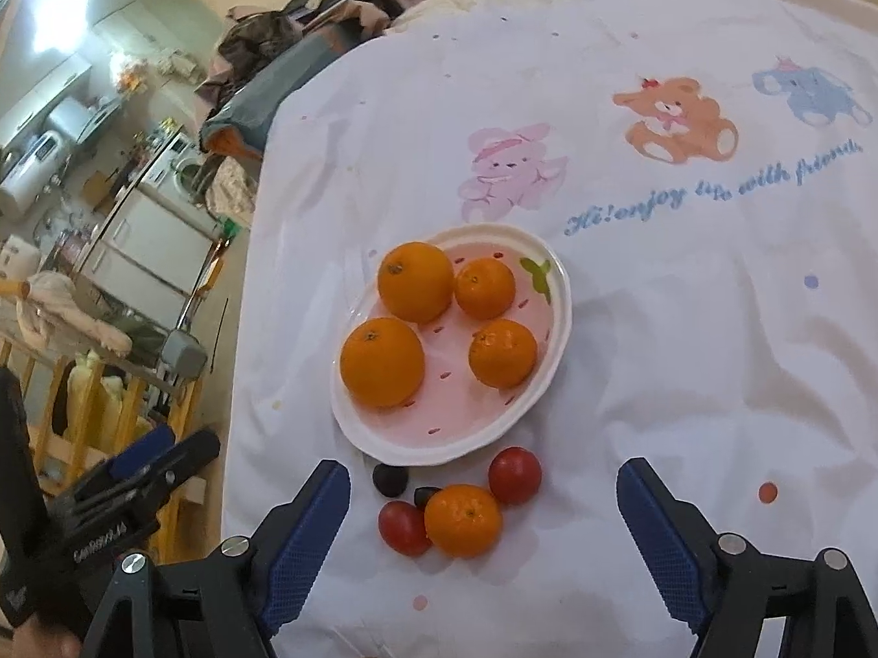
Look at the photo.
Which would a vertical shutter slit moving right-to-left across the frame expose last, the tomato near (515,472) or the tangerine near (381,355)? the tangerine
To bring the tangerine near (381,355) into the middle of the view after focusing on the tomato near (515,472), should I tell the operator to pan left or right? left
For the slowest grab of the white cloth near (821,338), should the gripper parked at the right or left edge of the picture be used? left
